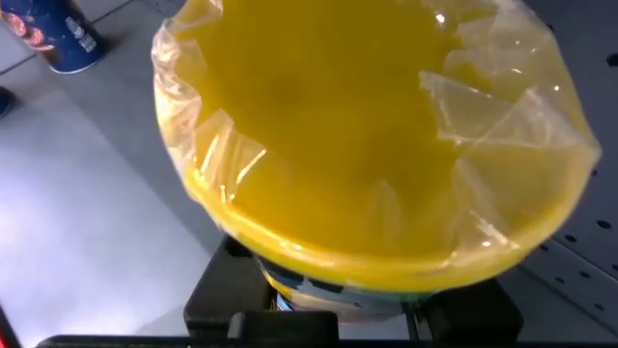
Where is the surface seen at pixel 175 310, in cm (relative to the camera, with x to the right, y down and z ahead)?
(-9.5, 9.8, 23.4)

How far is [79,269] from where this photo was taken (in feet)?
0.832

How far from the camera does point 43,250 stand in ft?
0.864

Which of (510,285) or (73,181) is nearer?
(510,285)

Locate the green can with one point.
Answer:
(377, 145)

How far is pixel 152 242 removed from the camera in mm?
261

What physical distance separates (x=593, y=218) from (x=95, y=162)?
383 mm

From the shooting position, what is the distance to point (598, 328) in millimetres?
211

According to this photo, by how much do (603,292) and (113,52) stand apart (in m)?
0.509

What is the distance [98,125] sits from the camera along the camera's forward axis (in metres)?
0.329

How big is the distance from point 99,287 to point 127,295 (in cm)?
2.5

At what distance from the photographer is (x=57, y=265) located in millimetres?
256

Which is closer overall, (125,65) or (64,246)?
(64,246)

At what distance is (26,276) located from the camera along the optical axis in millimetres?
253

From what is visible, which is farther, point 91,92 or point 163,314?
point 91,92

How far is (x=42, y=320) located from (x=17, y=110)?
0.241 metres

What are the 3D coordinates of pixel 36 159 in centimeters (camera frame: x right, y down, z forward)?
(-26.4, -1.8, 31.1)

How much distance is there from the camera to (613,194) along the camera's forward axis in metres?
0.151
